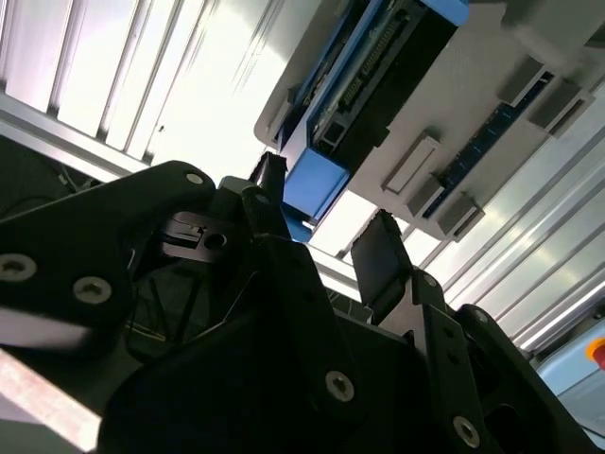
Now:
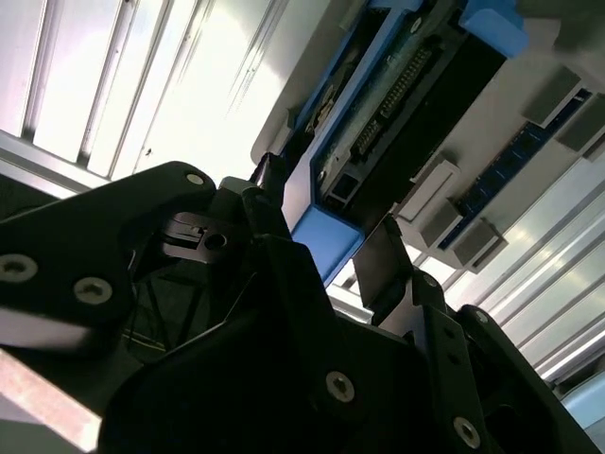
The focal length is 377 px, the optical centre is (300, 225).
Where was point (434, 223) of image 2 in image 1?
[419, 196]
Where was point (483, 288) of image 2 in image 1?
[465, 259]
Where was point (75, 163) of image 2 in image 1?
[94, 137]
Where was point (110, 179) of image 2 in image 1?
[125, 153]
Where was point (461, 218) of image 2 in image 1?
[443, 189]
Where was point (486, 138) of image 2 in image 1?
[465, 117]
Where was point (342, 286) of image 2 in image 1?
[335, 256]
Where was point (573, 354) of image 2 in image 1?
[550, 324]
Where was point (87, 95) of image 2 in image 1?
[108, 75]
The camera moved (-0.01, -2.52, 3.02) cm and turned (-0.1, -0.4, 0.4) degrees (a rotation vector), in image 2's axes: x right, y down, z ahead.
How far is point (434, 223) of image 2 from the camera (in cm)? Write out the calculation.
Match in image 1: (419, 196)
Lens distortion: small
With the camera's turn undone = (419, 196) rotated by (0.1, 0.4, -0.4) degrees = (422, 194)
Shift in y = 194 - 223 = -29 px
Pixels from centre = 194 - 225 = -31 px
Depth = (focal length × move down - pixels from centre × move ahead) / shift = (377 × (-2.52) - (-31) × 3.02) / (-29) = (-950.04 - (-93.62)) / (-29) = -856.42 / (-29) = 29.5 cm
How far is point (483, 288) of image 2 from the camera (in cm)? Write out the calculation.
Match in image 1: (465, 259)
Lens distortion: small
With the camera's turn undone = (465, 259) rotated by (0.1, 0.4, -0.4) degrees = (468, 257)
Shift in y = 257 - 288 = -31 px
Pixels from centre = 257 - 225 = 32 px
Depth = (focal length × move down - pixels from centre × move ahead) / shift = (377 × (-2.52) - 32 × 3.02) / (-31) = (-950.04 - 96.64) / (-31) = -1046.68 / (-31) = 33.8 cm
